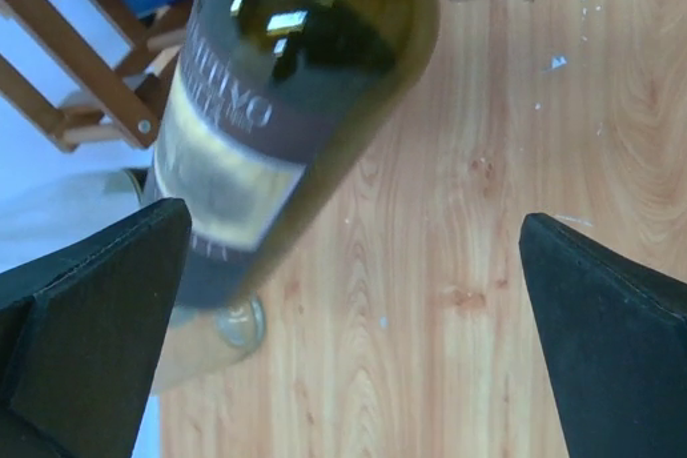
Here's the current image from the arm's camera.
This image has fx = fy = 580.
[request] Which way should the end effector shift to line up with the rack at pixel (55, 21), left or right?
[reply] Left.
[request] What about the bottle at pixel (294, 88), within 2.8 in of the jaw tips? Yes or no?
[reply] Yes.
